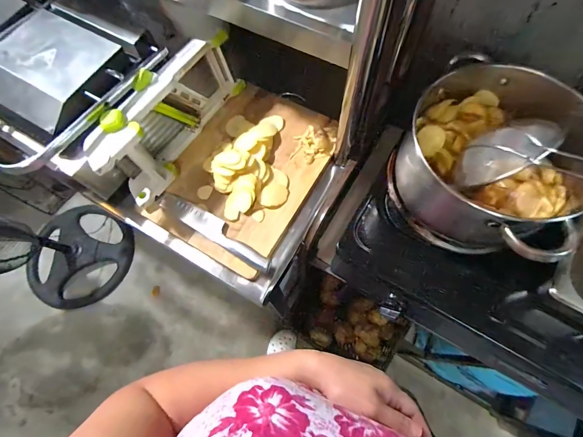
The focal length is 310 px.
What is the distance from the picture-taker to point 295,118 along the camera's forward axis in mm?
704

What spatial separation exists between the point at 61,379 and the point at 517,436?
1.786 meters

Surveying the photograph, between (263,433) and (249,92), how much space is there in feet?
2.218

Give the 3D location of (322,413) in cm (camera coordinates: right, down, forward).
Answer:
(2.7, 17.1, 27.2)

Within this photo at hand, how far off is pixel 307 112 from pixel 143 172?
0.377 m

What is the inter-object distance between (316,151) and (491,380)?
91.9cm

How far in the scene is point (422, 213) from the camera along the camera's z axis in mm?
503

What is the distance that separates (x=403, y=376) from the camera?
3.897 ft

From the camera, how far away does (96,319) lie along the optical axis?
4.421ft

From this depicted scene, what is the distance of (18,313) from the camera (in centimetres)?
162.8

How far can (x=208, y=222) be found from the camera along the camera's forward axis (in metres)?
0.622

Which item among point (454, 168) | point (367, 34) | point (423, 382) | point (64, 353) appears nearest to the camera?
point (367, 34)

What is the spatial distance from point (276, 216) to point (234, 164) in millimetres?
133

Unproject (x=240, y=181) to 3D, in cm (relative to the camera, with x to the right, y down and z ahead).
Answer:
(-10.4, -7.5, 62.9)

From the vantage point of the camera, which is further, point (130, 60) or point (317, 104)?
point (317, 104)

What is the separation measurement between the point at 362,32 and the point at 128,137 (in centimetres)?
40.9

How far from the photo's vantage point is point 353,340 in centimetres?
85.4

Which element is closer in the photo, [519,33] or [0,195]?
[519,33]

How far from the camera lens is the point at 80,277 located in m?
1.378

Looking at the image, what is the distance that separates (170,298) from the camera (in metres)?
1.350

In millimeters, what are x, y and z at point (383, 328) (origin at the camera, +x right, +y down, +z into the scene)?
(251, 302, 849)

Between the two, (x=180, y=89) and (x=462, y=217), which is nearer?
(x=462, y=217)

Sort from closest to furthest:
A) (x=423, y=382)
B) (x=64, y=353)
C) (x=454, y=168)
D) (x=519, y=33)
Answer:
(x=454, y=168) < (x=519, y=33) < (x=423, y=382) < (x=64, y=353)
